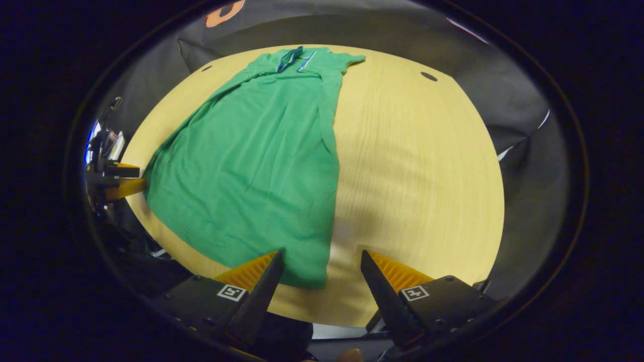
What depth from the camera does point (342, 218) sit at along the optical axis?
15.6cm

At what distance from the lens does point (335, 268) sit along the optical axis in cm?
13.9

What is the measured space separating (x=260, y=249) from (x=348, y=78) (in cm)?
34.0

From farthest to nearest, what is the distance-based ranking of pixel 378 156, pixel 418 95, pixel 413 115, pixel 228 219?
1. pixel 418 95
2. pixel 413 115
3. pixel 378 156
4. pixel 228 219

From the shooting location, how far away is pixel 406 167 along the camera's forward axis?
172 mm

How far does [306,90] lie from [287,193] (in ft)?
0.64

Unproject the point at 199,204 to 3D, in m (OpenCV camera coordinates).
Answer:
(-0.153, 0.027, 0.155)

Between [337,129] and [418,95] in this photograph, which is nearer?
[337,129]

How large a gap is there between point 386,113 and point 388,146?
7.1cm

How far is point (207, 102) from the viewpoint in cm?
20.3

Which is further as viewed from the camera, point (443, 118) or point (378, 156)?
point (443, 118)

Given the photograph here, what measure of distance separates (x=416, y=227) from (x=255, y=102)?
11.84 inches

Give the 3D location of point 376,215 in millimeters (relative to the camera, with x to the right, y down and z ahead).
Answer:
(54, 35, 155)

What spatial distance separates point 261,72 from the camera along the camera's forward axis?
0.24 m

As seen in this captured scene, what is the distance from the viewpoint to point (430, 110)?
0.700 feet

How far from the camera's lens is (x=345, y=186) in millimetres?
166

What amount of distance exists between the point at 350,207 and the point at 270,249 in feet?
0.31

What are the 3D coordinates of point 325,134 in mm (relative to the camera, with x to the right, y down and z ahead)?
(3, -70, 186)

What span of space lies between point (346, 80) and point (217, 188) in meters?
0.29

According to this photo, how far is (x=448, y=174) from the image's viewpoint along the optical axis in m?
0.17

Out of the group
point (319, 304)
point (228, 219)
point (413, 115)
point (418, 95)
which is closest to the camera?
point (319, 304)

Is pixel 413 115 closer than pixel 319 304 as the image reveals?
No

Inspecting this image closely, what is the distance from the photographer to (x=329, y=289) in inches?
5.16
